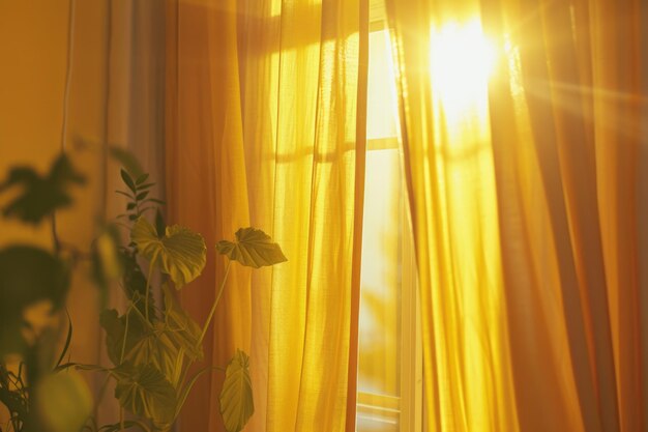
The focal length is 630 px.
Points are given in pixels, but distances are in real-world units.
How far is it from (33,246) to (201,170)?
2.13 ft

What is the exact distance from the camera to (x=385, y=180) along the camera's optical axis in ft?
7.13

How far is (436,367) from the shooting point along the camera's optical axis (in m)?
1.70

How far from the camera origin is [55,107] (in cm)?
237

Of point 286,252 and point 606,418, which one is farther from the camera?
point 286,252

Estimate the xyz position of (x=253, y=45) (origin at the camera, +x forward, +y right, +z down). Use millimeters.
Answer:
(2172, -246, -593)

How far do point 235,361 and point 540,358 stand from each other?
0.83 metres

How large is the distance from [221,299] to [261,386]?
320 mm

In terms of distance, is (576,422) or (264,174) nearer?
(576,422)

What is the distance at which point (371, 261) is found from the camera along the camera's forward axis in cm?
217

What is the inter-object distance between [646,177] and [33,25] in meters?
2.11

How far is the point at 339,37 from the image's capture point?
1.94m

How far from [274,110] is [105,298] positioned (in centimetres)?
95

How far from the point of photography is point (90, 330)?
2.35m

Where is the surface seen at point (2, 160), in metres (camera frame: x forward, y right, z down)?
(2.25, -1.16, -0.20)

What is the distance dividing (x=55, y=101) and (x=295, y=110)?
98cm

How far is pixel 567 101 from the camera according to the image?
1.58m

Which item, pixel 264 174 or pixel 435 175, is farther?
pixel 264 174

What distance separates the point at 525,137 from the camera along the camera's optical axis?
1.62 m

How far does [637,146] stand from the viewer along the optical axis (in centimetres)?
149

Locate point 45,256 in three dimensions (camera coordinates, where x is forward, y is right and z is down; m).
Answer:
(2.02, -0.90, 0.13)
